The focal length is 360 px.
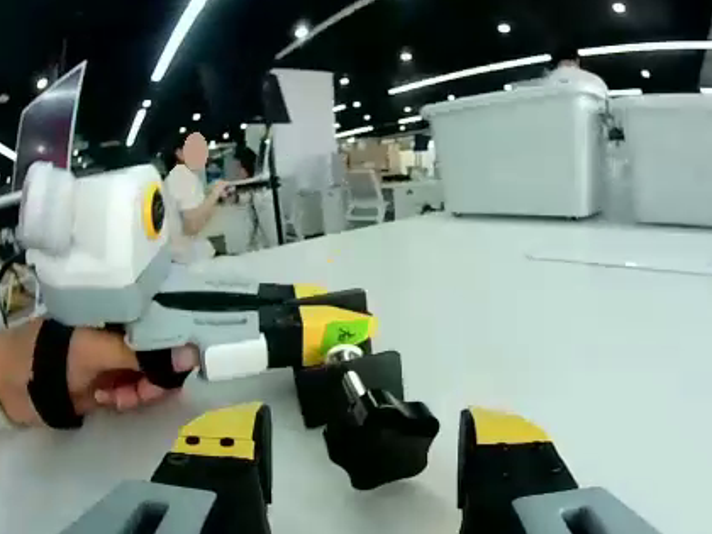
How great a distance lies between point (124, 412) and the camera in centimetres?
17.4

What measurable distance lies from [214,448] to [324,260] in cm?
46.1

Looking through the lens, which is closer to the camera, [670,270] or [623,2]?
[670,270]

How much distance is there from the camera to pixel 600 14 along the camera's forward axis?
2.701m

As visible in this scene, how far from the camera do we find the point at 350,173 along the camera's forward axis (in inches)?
135.41

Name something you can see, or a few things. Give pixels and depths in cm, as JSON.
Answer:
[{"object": "knob", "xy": [380, 445], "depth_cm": 10.0}]

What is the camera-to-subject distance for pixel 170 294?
0.178 metres

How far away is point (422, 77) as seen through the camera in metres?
4.478

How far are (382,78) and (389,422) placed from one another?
531.2 centimetres

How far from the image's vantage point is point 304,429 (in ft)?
0.538

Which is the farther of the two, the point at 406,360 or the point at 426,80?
the point at 426,80

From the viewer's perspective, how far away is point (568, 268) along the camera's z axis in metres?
0.351

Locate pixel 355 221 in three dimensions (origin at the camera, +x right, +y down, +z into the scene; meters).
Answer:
(-0.008, -0.452, 3.525)

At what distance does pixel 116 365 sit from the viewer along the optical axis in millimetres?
143

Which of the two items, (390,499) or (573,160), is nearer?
(390,499)

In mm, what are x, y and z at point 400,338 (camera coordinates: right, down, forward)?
(32, 52, 257)

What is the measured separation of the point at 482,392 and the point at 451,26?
4.808 metres

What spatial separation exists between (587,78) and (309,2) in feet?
9.815
